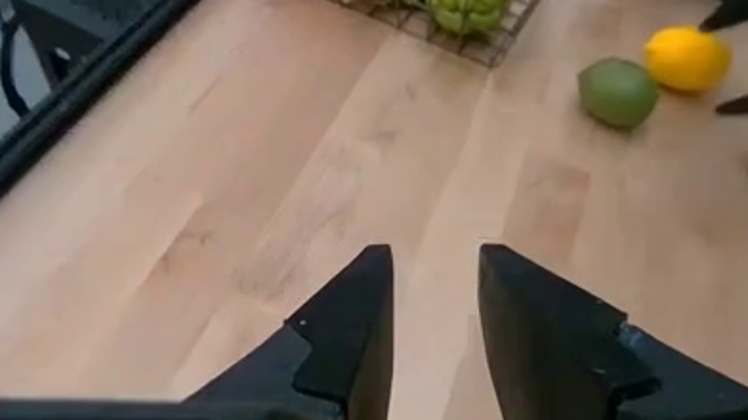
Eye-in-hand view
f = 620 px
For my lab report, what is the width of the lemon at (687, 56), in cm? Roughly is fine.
7
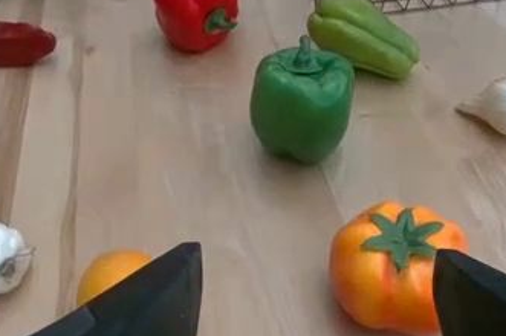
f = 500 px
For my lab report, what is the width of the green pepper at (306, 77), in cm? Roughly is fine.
7
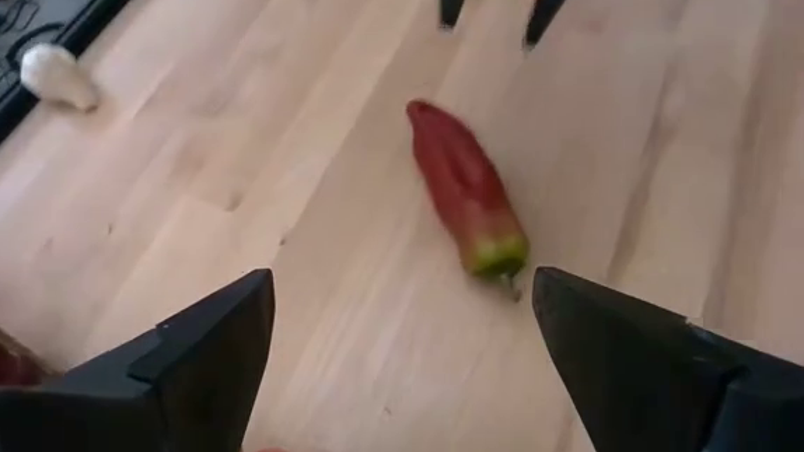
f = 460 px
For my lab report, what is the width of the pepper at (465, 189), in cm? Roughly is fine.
4
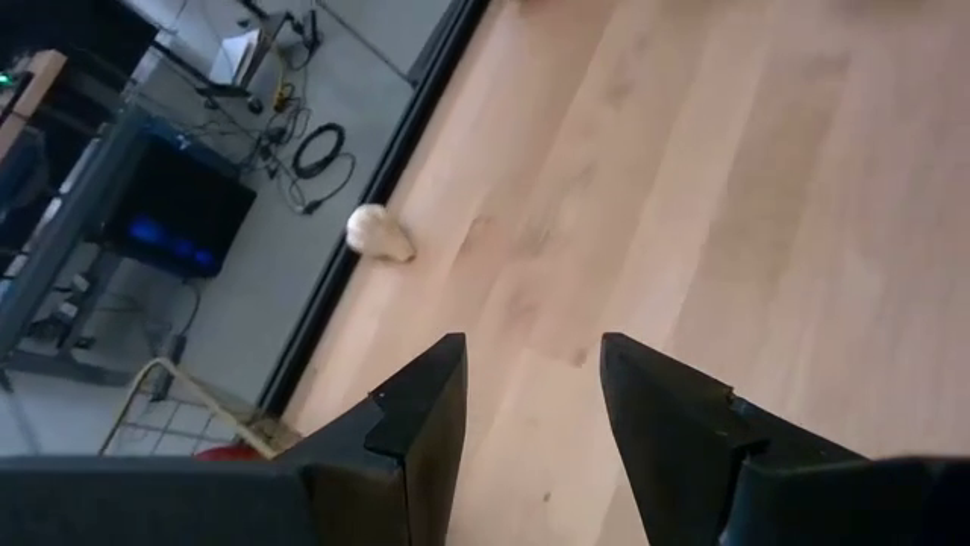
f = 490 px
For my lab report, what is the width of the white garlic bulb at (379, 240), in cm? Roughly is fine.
5
